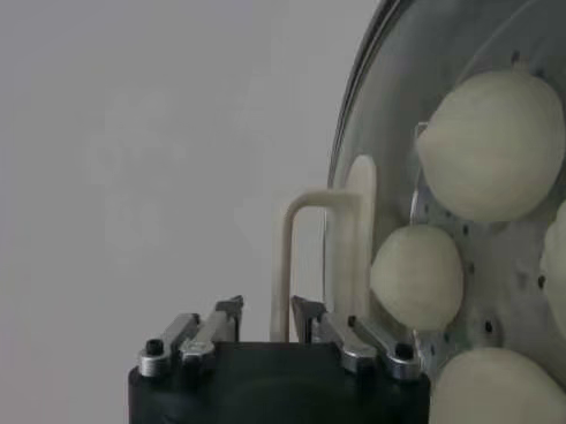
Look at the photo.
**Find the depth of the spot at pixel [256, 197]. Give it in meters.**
0.481

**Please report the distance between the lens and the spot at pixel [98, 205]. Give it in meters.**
0.469

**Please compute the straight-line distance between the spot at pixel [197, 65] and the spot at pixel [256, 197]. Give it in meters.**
0.185

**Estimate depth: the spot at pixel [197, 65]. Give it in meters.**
0.481

